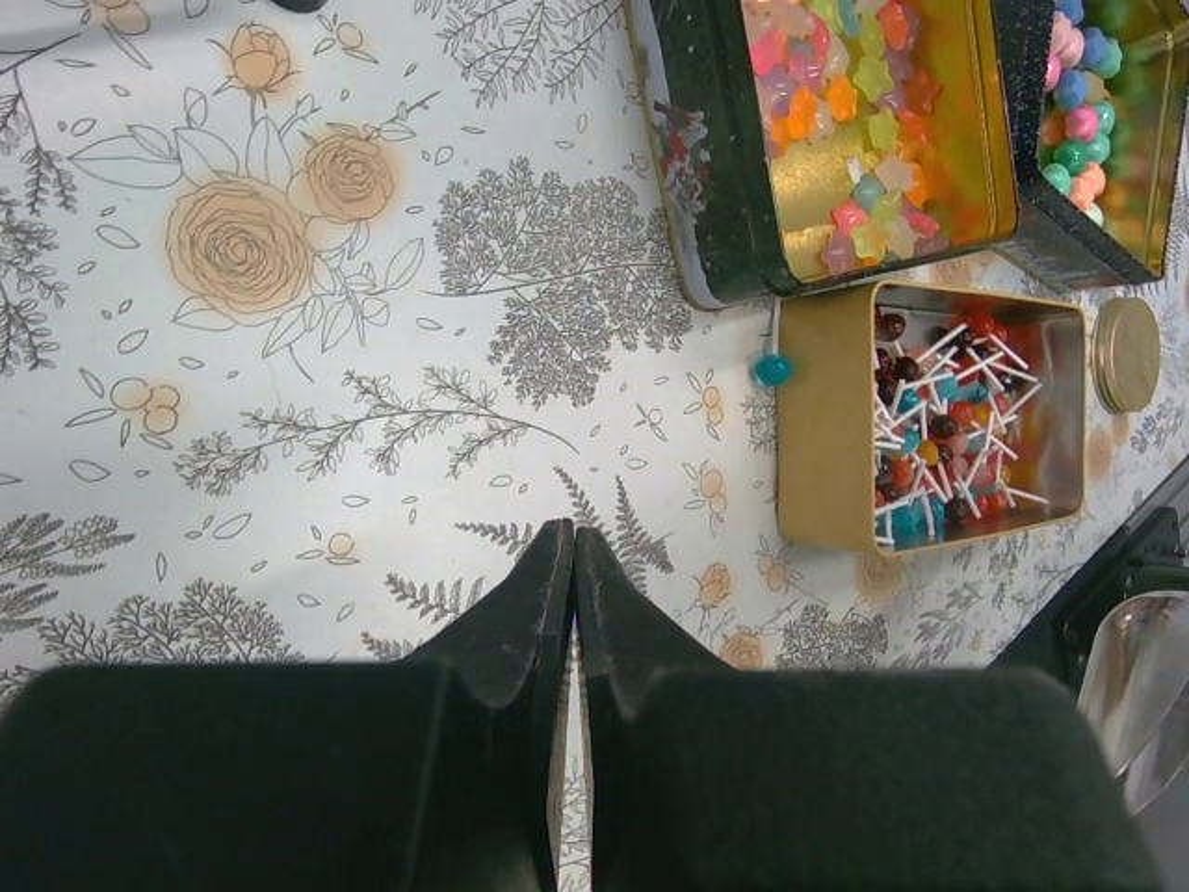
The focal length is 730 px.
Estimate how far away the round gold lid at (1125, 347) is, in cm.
51.7
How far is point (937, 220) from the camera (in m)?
0.360
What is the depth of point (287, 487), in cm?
21.8
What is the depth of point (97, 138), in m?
0.190
